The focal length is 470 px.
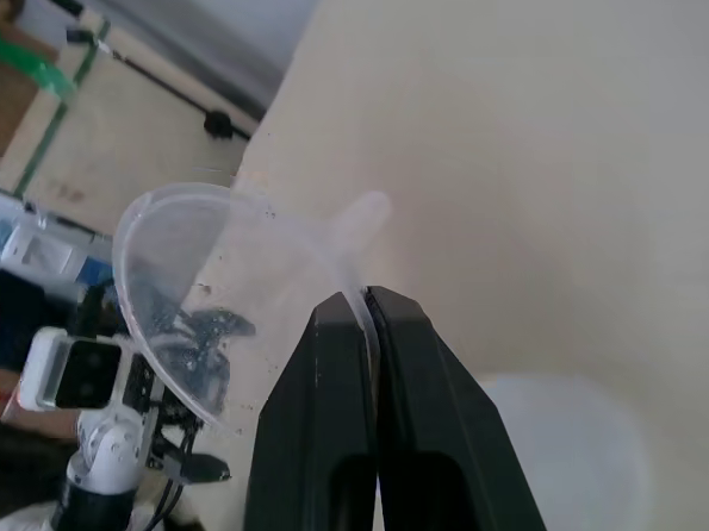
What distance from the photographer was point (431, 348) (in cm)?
7.3

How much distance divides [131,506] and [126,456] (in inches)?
2.00

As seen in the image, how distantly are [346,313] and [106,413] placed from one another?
10.97 inches

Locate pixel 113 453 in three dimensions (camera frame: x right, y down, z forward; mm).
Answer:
(-158, 123, 300)

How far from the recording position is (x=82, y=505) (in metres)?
0.309

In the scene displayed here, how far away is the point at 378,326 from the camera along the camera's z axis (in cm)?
8.0

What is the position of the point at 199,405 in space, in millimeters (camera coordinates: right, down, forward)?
(-48, 43, 144)

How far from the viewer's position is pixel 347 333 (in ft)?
0.241

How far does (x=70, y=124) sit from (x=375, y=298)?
1102mm

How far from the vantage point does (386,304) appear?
86mm

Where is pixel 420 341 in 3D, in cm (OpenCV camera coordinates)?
(1.0, 1.2, 7.4)

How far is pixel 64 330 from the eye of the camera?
260 millimetres

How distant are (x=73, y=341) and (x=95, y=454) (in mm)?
99

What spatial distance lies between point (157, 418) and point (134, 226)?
22.3cm

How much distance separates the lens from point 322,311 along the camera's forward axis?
3.22 inches

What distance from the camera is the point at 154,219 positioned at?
131 millimetres

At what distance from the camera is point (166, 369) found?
14.5cm

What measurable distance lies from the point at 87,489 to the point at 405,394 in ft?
1.097
